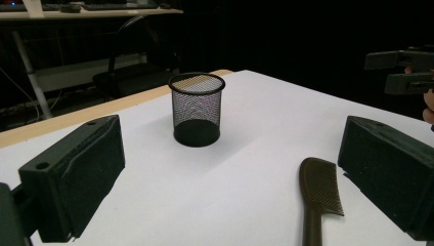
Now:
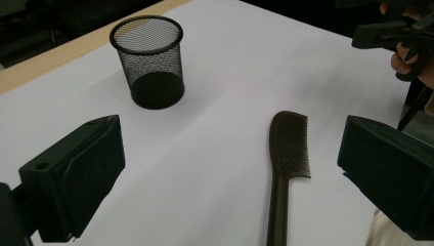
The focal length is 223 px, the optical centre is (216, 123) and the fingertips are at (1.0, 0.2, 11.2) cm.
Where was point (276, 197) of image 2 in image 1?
[309, 227]
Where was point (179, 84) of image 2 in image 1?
[217, 127]
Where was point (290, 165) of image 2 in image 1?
[321, 202]
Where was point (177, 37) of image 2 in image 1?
[220, 86]
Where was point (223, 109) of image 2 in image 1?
[255, 151]
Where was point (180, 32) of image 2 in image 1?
[223, 83]
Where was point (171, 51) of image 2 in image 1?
[214, 96]
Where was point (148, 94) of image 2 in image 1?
[190, 132]
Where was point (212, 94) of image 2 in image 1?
[245, 139]
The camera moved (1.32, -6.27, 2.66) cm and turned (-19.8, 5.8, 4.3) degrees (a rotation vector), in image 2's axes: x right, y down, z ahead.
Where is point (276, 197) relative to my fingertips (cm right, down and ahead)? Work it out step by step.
In image 1: (309, 227)
Lens distortion: small
Corrected for the turn = (309, 227) rotated by (19.8, -5.8, -4.3) degrees = (281, 136)
Shift in y = 136 - 197 = -61 px
Pixels from centre = 136 - 123 = 13 px
Depth = (focal length * move down - pixels from centre * move ahead) / shift = (223 * (-6.27) - 13 * 2.66) / (-61) = (-1398.21 - 34.58) / (-61) = -1432.79 / (-61) = 23.5 cm
Right of the camera = (x - centre x) * depth / focal length = (276 - 216) * 23.5 / 223 = 6.3 cm
Down from the camera = (y - centre y) * depth / focal length = (197 - 123) * 23.5 / 223 = 7.8 cm
From the fingertips = (right, down, depth) - fingertips = (6.3, 7.8, 23.5) - (1.0, 0.2, 11.2) = (5.3, 7.6, 12.3) cm
If I closed now, would that point be between the fingertips? no
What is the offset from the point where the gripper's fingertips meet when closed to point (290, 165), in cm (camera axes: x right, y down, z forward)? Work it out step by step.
In image 1: (321, 202)
Lens distortion: small
Corrected for the turn = (321, 202) rotated by (19.8, -5.8, -4.3) degrees = (292, 114)
Shift in y = 114 - 165 = -51 px
Pixels from centre = 114 - 123 = -9 px
Depth = (focal length * move down - pixels from centre * move ahead) / shift = (223 * (-6.27) - (-9) * 2.66) / (-51) = (-1398.21 - (-23.94)) / (-51) = -1374.27 / (-51) = 26.9 cm
Right of the camera = (x - centre x) * depth / focal length = (290 - 216) * 26.9 / 223 = 8.9 cm
Down from the camera = (y - centre y) * depth / focal length = (165 - 123) * 26.9 / 223 = 5.1 cm
From the fingertips = (right, down, depth) - fingertips = (8.9, 5.1, 26.9) - (1.0, 0.2, 11.2) = (7.9, 4.9, 15.7) cm
If I closed now, would that point be between the fingertips? no
